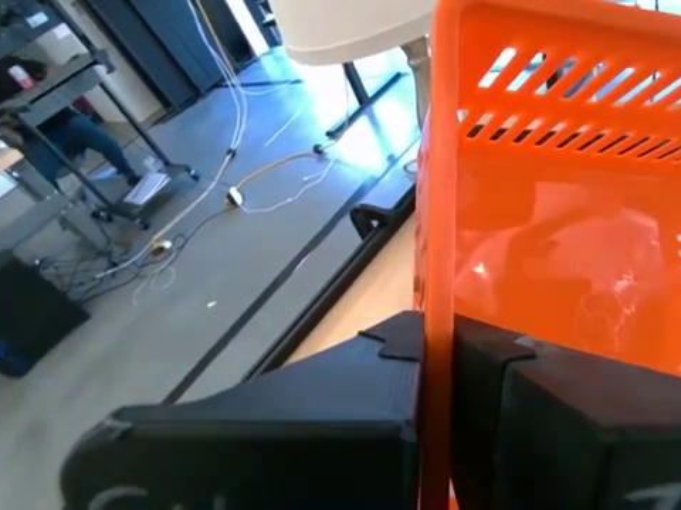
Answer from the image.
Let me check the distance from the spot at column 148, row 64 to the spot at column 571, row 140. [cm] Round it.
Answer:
494
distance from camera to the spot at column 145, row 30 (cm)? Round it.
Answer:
434
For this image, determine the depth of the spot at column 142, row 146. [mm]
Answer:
3942
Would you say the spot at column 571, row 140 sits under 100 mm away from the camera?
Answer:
No
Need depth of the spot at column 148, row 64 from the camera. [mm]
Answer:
4418
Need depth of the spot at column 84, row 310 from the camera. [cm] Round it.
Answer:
267
